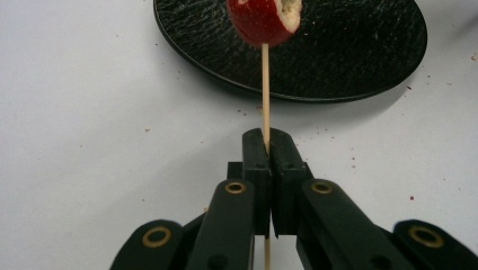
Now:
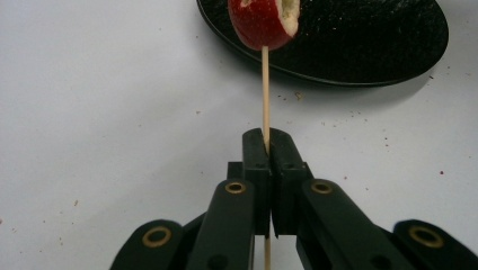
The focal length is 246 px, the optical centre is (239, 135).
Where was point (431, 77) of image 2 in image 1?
[408, 87]
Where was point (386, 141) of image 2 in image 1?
[353, 161]
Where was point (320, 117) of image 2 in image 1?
hidden
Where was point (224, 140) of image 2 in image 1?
[173, 162]
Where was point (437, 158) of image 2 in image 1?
[409, 180]
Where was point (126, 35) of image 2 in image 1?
[80, 43]
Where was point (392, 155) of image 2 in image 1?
[359, 178]
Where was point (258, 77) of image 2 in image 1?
[219, 89]
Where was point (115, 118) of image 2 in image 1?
[55, 138]
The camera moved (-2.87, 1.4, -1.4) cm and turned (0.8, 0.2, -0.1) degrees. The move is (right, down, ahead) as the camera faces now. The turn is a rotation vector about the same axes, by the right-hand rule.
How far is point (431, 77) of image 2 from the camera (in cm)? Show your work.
In image 1: (408, 87)
Lens distortion: small
With the camera's turn undone = (408, 87) rotated by (-0.8, -0.2, 0.1) degrees = (406, 91)
Shift in x = 406 − 431 = -25 px
Pixels from centre = 406 − 239 = 167 px
Depth = (focal length × move right − pixels from centre × move ahead) ÷ shift = (246 × (-2.87) − 167 × (-1.4)) ÷ (-25) = (-706.02 − (-233.8)) ÷ (-25) = -472.22 ÷ (-25) = 18.9 cm
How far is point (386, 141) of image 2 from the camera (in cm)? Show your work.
In image 1: (353, 161)
Lens distortion: small
With the camera's turn undone = (353, 161) rotated by (-0.8, -0.2, 0.1) degrees = (352, 165)
Shift in x = 352 − 386 = -34 px
Pixels from centre = 352 − 239 = 113 px
Depth = (focal length × move right − pixels from centre × move ahead) ÷ shift = (246 × (-2.87) − 113 × (-1.4)) ÷ (-34) = (-706.02 − (-158.2)) ÷ (-34) = -547.82 ÷ (-34) = 16.1 cm
